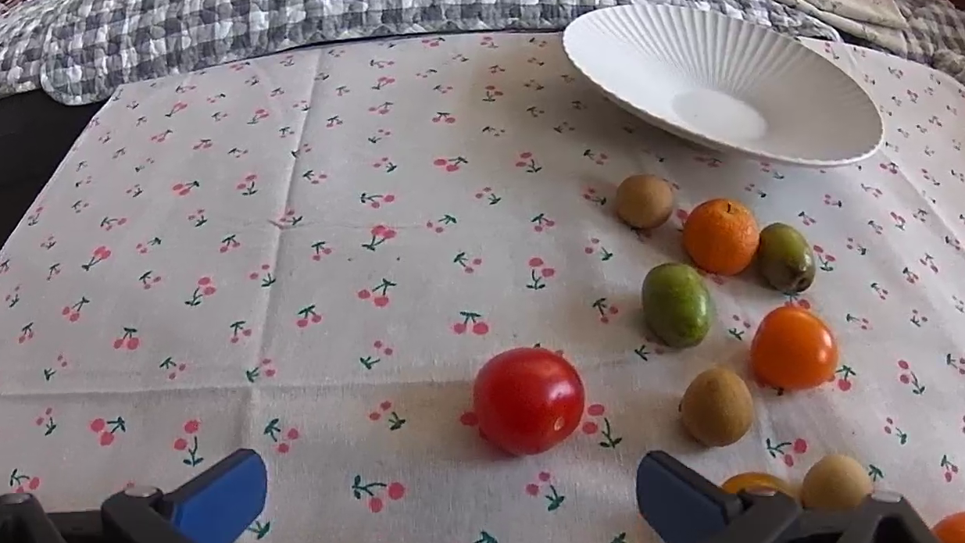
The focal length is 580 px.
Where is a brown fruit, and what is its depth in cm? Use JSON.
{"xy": [715, 408], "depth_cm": 18.6}
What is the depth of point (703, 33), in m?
0.375
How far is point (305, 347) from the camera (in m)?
0.234
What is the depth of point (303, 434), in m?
0.207
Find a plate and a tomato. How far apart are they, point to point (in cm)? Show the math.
Plate: pixel (719, 80), depth ≈ 36.2 cm
Tomato: pixel (528, 394), depth ≈ 18.6 cm
Difference in the image plane ≈ 25.7 cm
Depth difference = 36.2 - 18.6 = 17.6 cm
Total distance = √(difference in the image plane² + depth difference²) = √(25.7² + 17.6²) = 31.1 cm
